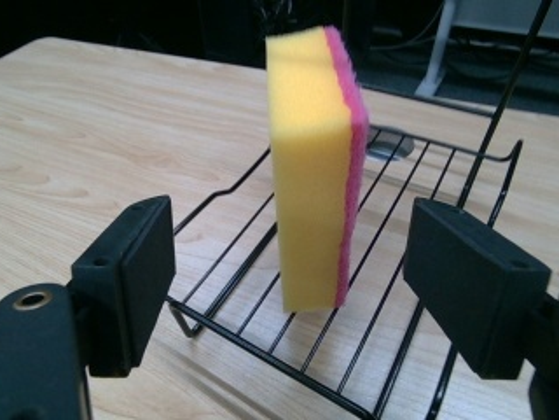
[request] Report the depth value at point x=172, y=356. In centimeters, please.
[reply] 21.3
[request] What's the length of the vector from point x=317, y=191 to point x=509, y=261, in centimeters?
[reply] 6.5
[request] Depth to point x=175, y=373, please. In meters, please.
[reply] 0.206
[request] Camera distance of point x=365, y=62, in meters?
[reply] 1.712
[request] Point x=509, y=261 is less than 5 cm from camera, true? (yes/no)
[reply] no
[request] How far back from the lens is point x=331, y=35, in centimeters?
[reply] 15.0
